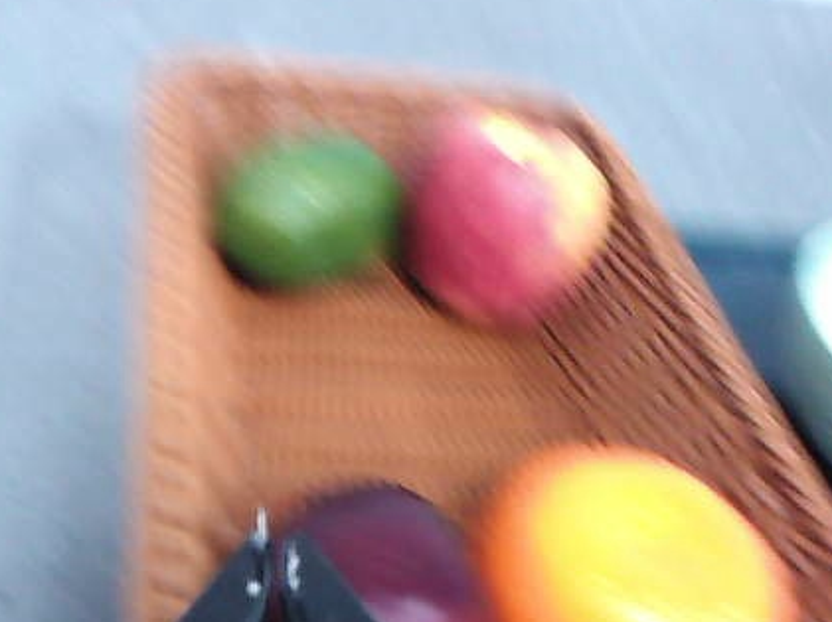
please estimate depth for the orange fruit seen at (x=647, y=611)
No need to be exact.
22 cm
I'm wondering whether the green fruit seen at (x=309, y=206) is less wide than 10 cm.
yes
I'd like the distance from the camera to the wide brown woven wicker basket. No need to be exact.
33 cm
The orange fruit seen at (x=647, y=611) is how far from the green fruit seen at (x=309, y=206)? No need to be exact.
17 cm
